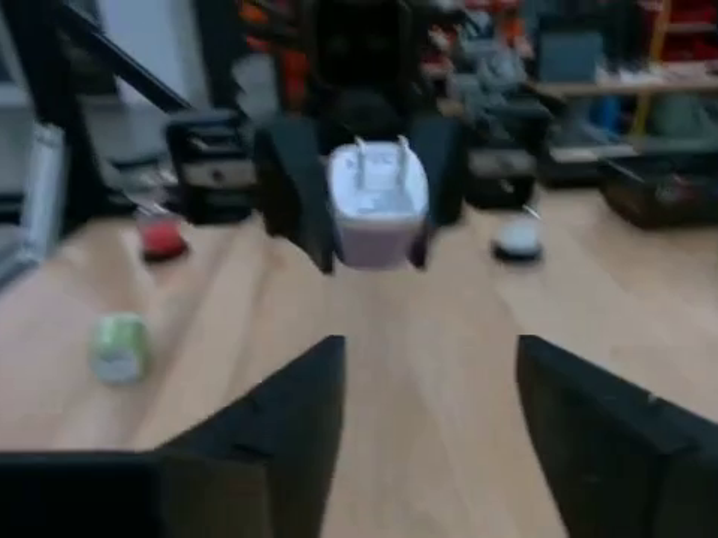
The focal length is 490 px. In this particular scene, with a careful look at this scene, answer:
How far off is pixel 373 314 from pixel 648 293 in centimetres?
21.1

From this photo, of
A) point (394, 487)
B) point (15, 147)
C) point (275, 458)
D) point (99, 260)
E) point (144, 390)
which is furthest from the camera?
point (15, 147)

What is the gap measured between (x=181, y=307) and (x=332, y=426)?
0.325 m

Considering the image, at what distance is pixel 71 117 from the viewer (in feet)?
1.732

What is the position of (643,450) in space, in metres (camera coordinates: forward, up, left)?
(0.060, -0.023, -0.037)

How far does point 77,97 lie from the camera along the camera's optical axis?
53.3cm

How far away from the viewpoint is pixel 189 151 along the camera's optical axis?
23.5cm

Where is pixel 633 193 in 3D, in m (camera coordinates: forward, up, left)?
(0.460, 0.074, -0.270)

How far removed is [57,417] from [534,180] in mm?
295

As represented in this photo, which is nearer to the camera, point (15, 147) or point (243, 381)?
point (243, 381)

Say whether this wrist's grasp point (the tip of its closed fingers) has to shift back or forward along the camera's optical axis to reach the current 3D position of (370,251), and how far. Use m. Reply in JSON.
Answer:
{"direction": "forward", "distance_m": 0.051}

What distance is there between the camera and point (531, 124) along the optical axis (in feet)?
0.767

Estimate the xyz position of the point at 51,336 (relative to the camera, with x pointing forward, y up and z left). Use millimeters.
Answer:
(362, -50, 223)

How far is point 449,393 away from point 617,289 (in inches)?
7.19

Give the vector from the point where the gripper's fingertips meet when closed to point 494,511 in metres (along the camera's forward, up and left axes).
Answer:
(0.100, -0.088, -0.043)

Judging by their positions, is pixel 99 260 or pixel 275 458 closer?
pixel 275 458

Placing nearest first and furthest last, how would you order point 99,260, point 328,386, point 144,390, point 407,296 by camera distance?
point 328,386, point 144,390, point 407,296, point 99,260

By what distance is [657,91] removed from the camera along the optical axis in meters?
1.872

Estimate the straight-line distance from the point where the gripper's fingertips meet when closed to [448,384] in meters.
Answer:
0.186

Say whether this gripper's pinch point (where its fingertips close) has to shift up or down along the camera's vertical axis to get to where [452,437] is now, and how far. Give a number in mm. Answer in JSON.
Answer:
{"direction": "down", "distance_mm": 68}

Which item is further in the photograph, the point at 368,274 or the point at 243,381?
the point at 368,274

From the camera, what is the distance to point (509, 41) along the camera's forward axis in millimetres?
1937

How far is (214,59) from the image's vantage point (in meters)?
3.197

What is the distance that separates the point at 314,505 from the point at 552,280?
348 mm

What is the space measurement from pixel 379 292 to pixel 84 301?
24.2cm

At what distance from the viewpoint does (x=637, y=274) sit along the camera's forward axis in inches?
15.16

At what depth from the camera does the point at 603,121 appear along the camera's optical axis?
11.358 ft
